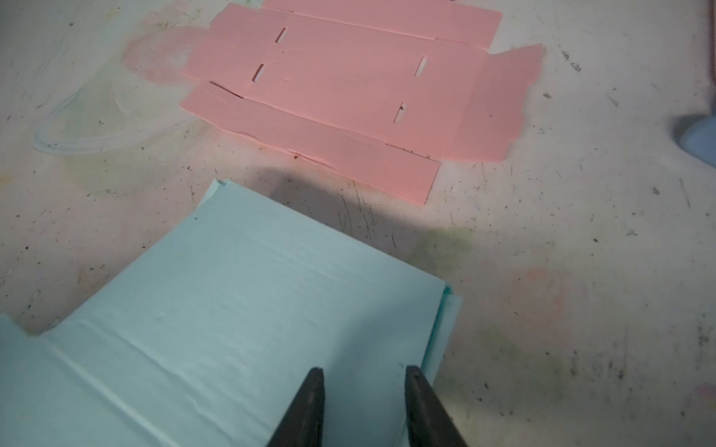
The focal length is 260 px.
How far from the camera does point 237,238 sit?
0.459ft

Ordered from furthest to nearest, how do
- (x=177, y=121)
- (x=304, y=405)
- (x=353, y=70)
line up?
1. (x=177, y=121)
2. (x=353, y=70)
3. (x=304, y=405)

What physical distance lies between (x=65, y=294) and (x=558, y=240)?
38.3 cm

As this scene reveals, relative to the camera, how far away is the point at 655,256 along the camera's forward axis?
0.493 feet

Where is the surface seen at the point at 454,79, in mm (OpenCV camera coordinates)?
(79, -109, 213)

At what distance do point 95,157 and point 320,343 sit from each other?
0.31 m

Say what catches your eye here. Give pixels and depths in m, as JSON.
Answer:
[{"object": "flat pink cardboard blank", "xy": [346, 86], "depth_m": 0.231}, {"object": "box", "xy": [247, 291], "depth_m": 0.122}]

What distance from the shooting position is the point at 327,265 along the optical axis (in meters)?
0.13

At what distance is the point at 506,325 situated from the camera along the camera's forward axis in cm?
15.3

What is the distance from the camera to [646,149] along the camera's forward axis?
0.17m

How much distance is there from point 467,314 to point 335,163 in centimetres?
14.0

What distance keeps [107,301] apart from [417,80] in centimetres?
24.4

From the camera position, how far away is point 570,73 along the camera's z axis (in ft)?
0.65

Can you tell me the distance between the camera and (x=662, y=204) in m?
0.16

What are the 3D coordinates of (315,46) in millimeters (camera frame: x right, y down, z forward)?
(-40, -157, 252)

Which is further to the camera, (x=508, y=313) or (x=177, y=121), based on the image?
(x=177, y=121)

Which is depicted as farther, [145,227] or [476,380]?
[145,227]

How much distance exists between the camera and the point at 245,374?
103 millimetres
